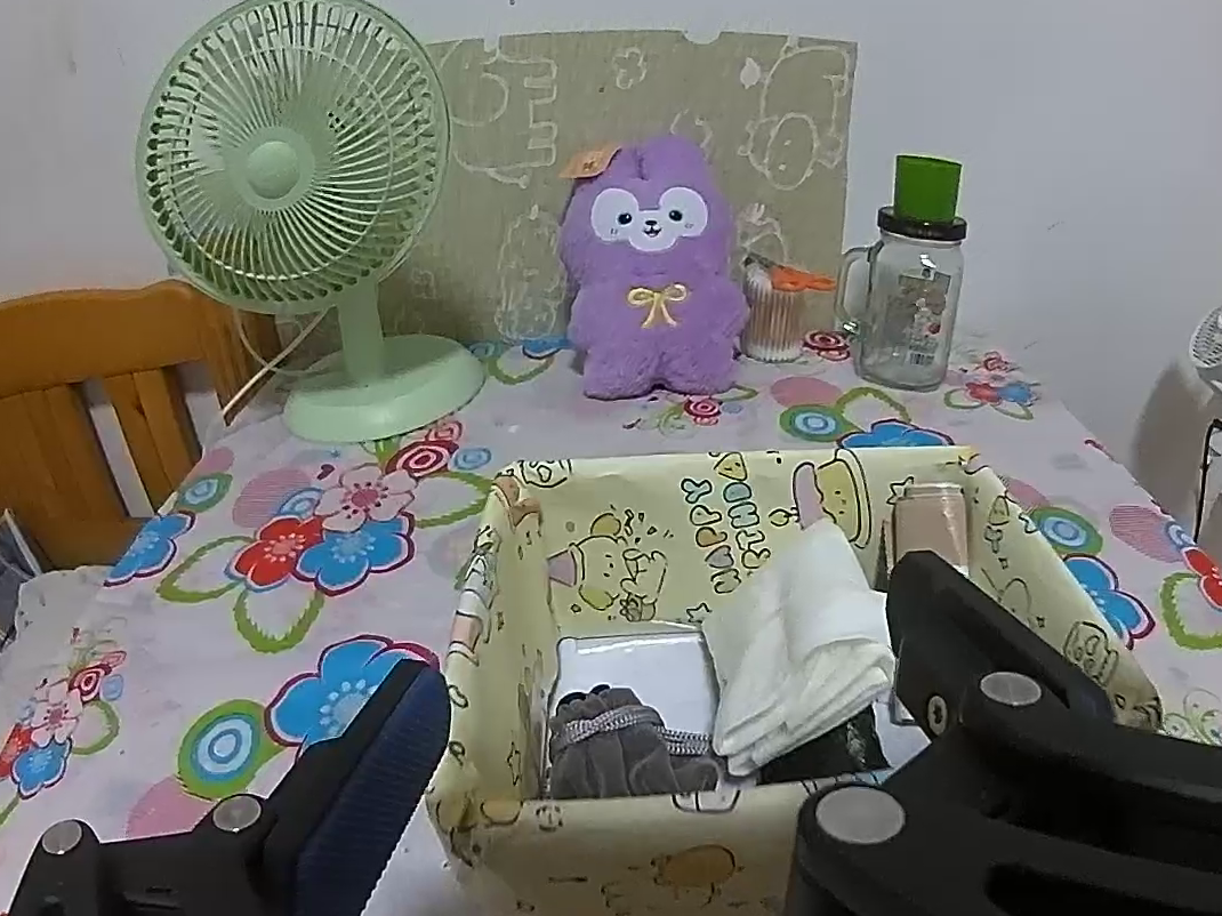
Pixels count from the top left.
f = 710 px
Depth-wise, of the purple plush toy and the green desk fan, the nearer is the green desk fan.
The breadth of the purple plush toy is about 13.3cm.
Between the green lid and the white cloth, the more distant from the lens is the green lid.
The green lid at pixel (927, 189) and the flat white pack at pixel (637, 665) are 39.9cm apart.
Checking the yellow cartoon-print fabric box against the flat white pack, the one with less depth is the yellow cartoon-print fabric box.
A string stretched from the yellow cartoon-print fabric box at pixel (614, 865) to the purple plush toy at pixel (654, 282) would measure 42.7cm.
